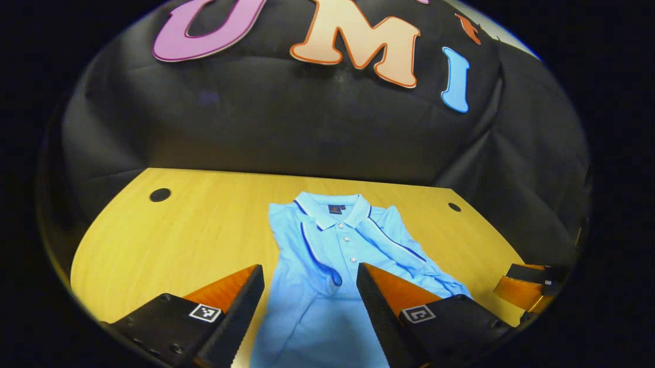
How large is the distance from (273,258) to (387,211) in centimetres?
25.0

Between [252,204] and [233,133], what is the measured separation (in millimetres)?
188

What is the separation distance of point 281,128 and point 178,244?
33.1 cm

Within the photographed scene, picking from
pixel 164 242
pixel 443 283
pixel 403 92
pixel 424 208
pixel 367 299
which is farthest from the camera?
pixel 424 208

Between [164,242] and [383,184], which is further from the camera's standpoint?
[383,184]

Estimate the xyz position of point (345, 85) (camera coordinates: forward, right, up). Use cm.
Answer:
(36.5, 4.4, 25.1)

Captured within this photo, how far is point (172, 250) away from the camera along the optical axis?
0.187m

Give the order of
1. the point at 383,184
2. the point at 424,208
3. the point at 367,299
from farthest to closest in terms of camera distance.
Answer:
the point at 383,184, the point at 424,208, the point at 367,299

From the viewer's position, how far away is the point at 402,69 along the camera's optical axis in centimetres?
36.2

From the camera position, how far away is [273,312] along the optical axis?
0.503 ft

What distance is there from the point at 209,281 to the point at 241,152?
32.3cm

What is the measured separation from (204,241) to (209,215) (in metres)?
0.067

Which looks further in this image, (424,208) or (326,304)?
(424,208)

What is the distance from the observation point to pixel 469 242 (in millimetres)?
342

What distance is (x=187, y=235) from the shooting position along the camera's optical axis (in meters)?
0.222

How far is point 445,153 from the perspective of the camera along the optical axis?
55.5 cm

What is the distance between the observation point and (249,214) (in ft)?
1.015

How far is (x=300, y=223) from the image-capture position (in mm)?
311

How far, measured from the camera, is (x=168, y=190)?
30.0 cm

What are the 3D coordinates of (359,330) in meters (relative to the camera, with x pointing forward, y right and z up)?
(0.148, 0.041, -0.189)

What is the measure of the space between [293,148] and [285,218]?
0.202 metres

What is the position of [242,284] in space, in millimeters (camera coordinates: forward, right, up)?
(99, -56, -76)

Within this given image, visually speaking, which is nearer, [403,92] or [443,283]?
[443,283]
